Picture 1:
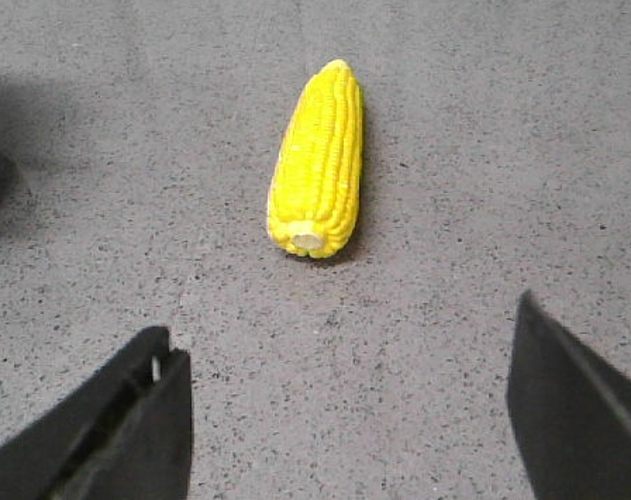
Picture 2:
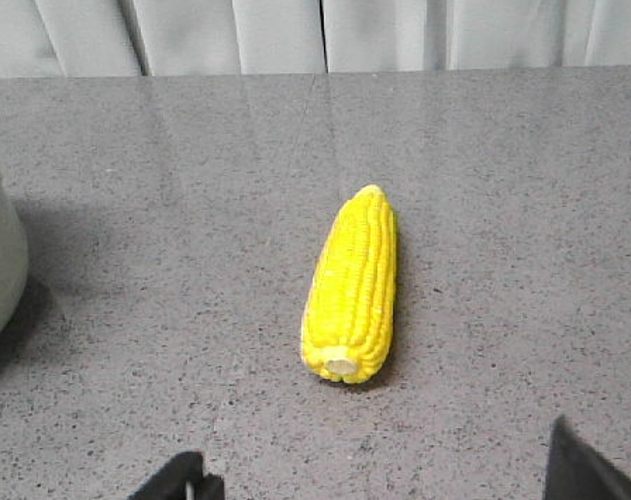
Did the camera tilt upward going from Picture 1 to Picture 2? yes
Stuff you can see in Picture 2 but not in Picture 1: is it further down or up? up
